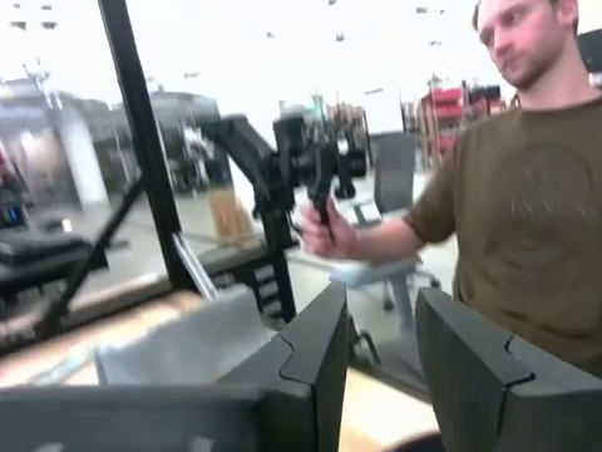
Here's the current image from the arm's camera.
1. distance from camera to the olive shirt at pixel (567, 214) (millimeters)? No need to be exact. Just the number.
514
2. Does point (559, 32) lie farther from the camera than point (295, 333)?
yes
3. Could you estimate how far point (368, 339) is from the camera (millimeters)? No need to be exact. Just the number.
479
